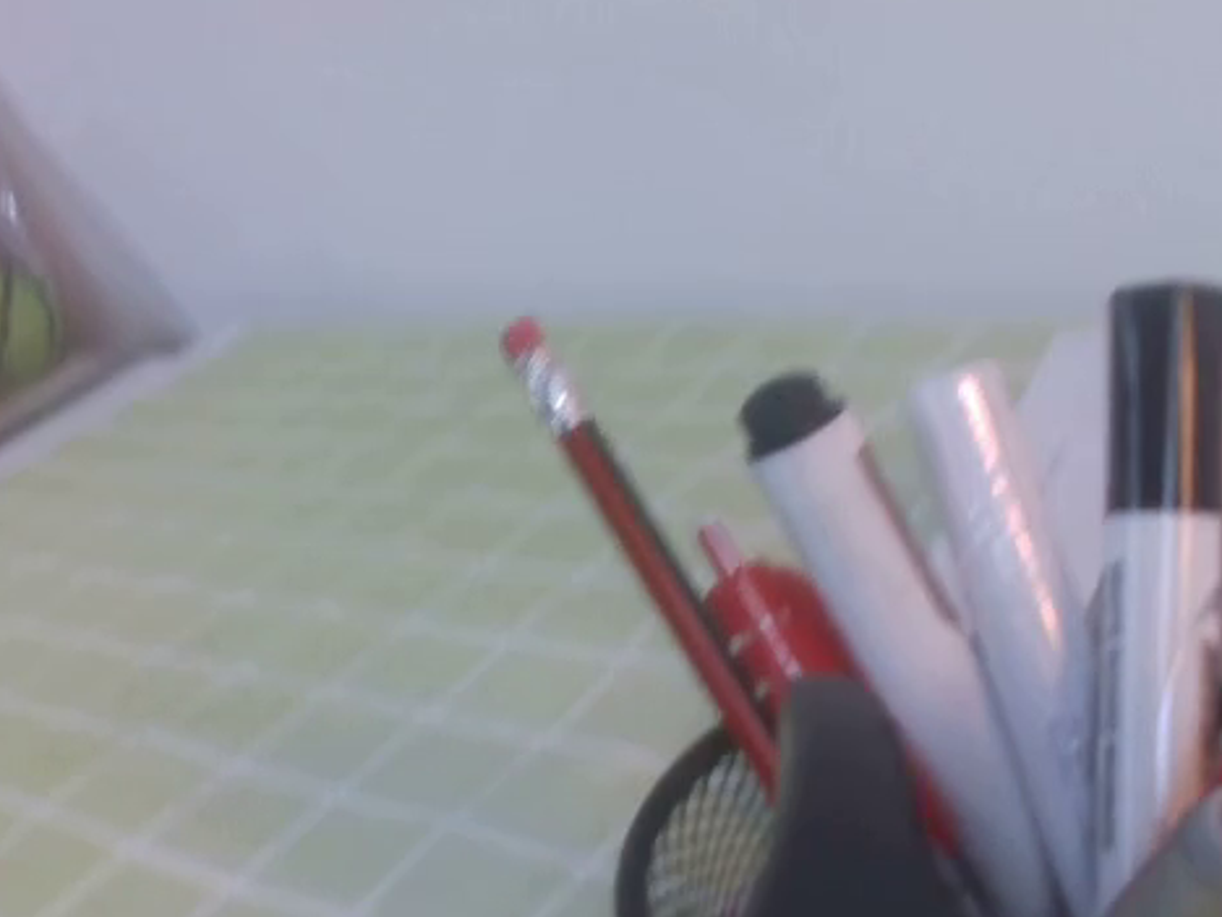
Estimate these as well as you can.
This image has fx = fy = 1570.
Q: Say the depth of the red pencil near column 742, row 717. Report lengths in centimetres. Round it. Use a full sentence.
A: The z-distance from the camera to the red pencil near column 742, row 717 is 23 centimetres.
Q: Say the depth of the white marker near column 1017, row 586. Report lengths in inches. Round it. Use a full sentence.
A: The white marker near column 1017, row 586 sits 9 inches from the camera.
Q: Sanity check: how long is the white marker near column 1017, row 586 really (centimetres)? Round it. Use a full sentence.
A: A ruler laid along the white marker near column 1017, row 586 would read about 7 centimetres.
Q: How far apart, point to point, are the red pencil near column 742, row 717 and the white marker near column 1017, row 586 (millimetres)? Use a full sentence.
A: The segment joining the red pencil near column 742, row 717 and the white marker near column 1017, row 586 has a length of 44 millimetres.
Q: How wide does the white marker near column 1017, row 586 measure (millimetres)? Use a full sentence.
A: The breadth of the white marker near column 1017, row 586 is about 15 millimetres.
